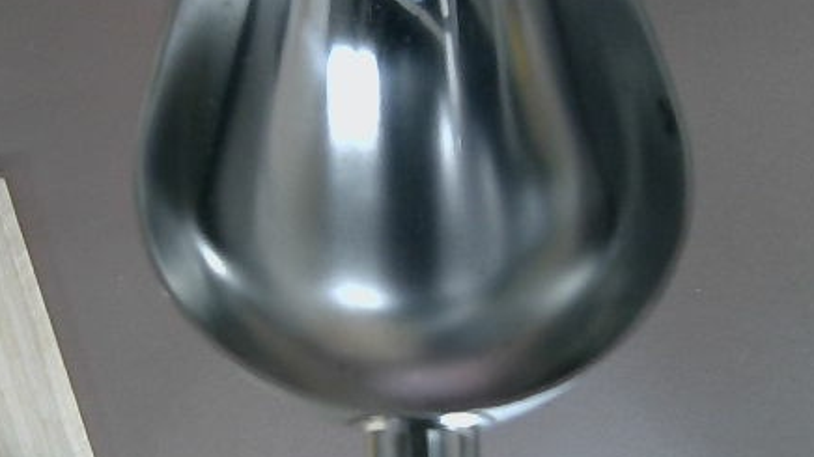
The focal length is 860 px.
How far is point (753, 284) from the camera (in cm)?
40.5
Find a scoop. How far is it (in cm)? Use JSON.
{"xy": [415, 168], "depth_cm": 13.0}
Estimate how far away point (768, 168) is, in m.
0.385
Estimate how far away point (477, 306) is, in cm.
13.0
